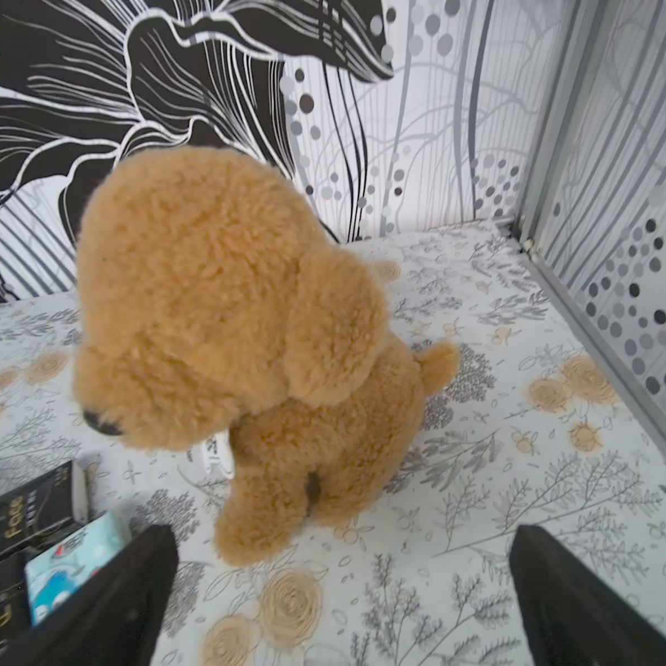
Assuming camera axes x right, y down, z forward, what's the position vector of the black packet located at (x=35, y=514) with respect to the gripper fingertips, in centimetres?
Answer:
(-21.1, 6.5, 15.9)
